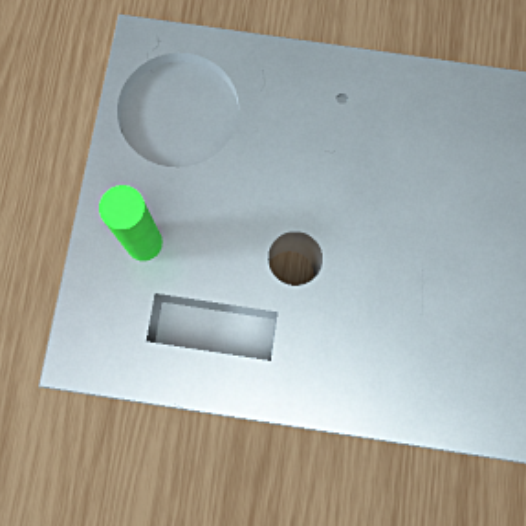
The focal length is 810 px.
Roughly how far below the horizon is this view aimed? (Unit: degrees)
80
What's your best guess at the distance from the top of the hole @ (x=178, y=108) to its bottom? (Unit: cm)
0.8
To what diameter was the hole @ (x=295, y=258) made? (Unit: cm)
1.8
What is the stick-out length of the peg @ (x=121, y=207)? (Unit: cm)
4.9
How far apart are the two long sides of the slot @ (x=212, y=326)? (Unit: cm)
1.6
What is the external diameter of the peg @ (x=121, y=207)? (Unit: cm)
1.2
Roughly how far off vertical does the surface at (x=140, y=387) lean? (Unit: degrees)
90
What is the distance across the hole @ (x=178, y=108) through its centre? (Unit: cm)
4.2
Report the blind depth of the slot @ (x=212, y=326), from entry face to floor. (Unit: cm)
2.4
